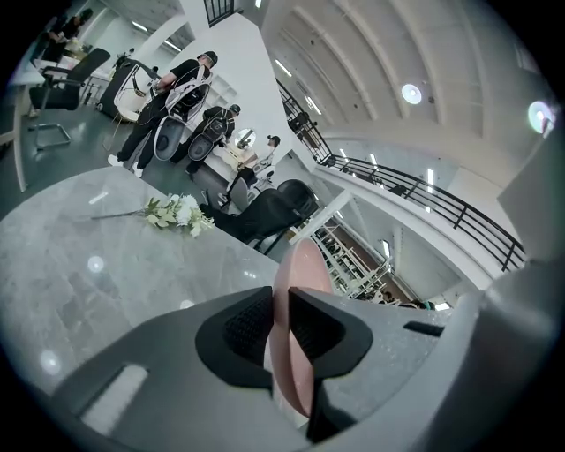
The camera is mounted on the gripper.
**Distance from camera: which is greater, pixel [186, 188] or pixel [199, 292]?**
pixel [186, 188]

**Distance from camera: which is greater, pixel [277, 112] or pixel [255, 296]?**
pixel [277, 112]

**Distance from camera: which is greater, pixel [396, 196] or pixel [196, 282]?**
pixel [396, 196]

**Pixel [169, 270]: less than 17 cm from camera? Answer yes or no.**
No.

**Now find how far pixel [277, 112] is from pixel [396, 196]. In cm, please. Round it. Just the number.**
347

